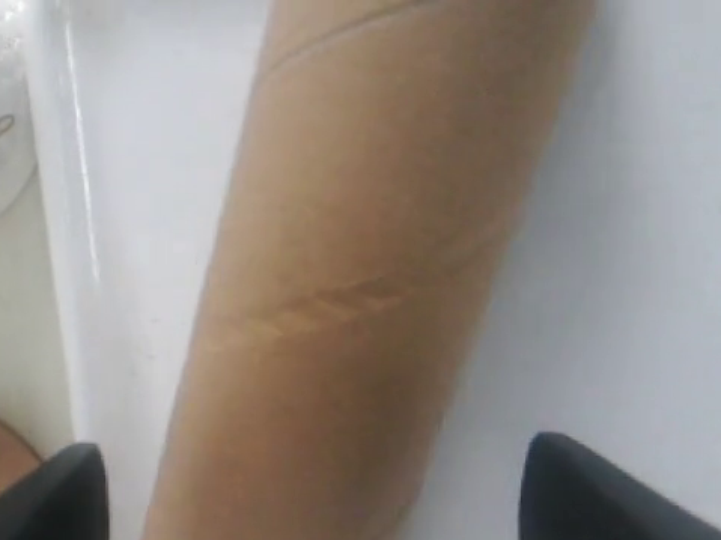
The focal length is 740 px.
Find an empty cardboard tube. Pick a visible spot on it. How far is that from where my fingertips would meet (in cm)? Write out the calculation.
Where the fingertips would meet: pixel (325, 524), depth ~ 12.0 cm
Empty cardboard tube: pixel (346, 346), depth ~ 11.2 cm
Forward = object depth - fingertip depth = 11.2 - 12.0 = -0.8 cm
Right of the fingertips ~ 0.3 cm
Down from the fingertips ~ -2.9 cm
Straight-line distance = sqrt(forward**2 + right**2 + down**2) = sqrt((-0.8)**2 + 0.3**2 + (-2.9)**2) = 3.0 cm
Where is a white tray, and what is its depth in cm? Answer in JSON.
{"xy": [649, 270], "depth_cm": 13.9}
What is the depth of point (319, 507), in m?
0.118
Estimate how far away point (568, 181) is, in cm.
14.3
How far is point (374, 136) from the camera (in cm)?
10.6
